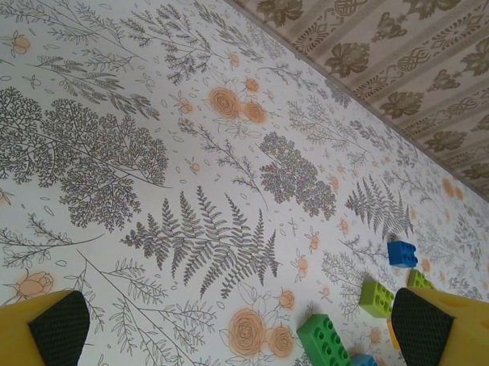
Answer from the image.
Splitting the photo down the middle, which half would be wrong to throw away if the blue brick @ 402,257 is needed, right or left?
right

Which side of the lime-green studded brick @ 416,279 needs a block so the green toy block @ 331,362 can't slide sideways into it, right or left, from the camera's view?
left

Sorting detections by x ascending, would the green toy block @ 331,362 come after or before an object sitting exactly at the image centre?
after

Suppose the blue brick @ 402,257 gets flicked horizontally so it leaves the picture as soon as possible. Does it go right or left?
right

